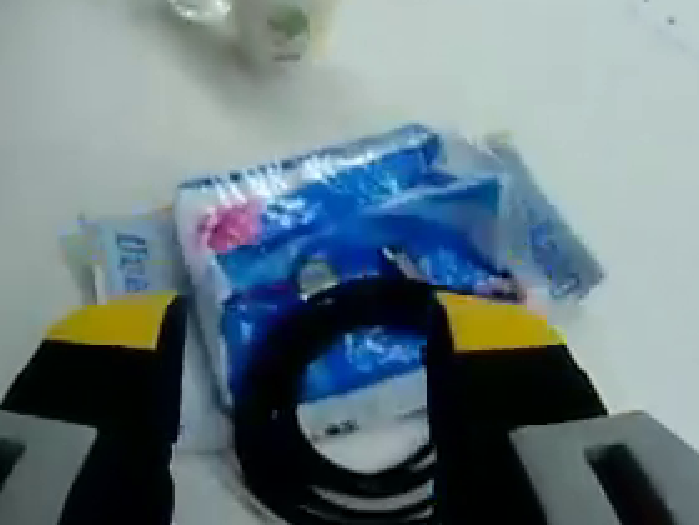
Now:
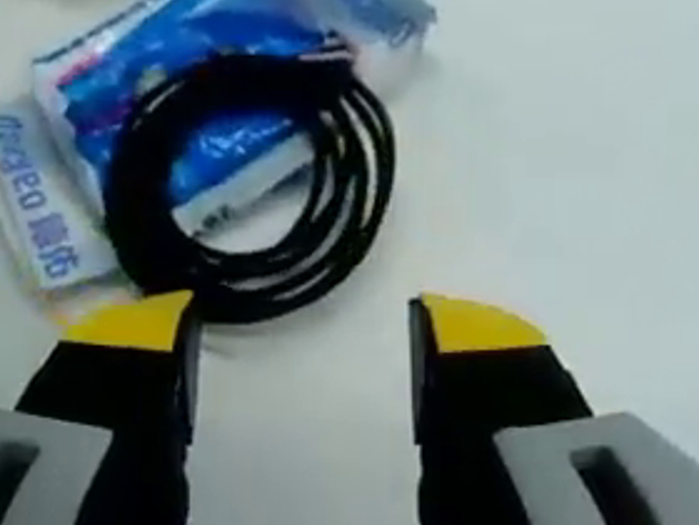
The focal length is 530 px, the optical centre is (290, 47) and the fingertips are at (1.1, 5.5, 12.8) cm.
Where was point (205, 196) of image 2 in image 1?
[333, 402]
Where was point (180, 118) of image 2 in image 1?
[331, 320]
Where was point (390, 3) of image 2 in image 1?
[564, 251]
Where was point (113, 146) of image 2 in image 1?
[262, 340]
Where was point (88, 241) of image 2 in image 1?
[201, 409]
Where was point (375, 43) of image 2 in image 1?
[540, 288]
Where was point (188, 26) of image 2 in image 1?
[368, 219]
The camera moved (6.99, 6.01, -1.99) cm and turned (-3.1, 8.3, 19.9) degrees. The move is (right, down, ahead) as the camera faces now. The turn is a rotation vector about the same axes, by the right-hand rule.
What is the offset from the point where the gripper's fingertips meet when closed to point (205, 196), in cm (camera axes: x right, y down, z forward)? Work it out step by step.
In image 1: (333, 402)
Lens distortion: too large to triangulate
Depth by eye ≈ 20.5 cm
Right of the camera ≈ -3.4 cm
Down from the camera ≈ 6.0 cm
Offset = (right, down, depth) - fingertips = (-3.4, 6.0, 20.5) - (1.1, 5.5, 12.8) = (-4.5, 0.5, 7.7) cm
Between the fingers? no
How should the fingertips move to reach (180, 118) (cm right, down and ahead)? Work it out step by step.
In image 1: (331, 320)
Lens distortion: too large to triangulate
Depth by eye ≈ 21.3 cm
Right of the camera = (x - centre x) × depth / focal length = (180 - 290) × 21.3 / 530 = -4.4 cm
Down from the camera = (y - centre y) × depth / focal length = (118 - 47) × 21.3 / 530 = 2.9 cm
Offset = (right, down, depth) - fingertips = (-4.4, 2.9, 21.3) - (1.1, 5.5, 12.8) = (-5.5, -2.6, 8.5) cm
Between the fingers? no
